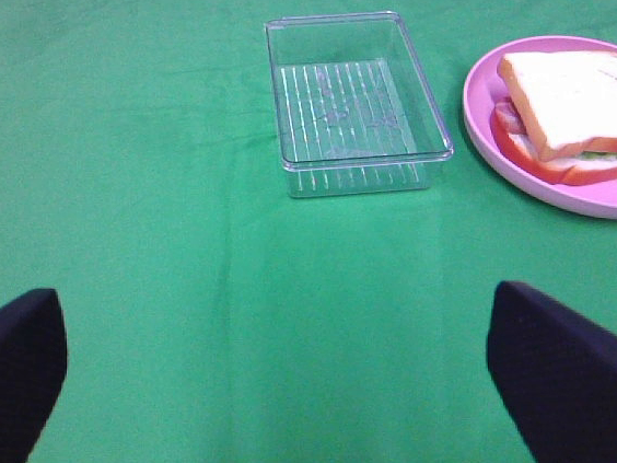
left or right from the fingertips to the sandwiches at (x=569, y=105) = right
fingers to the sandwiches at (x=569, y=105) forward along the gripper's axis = 343mm
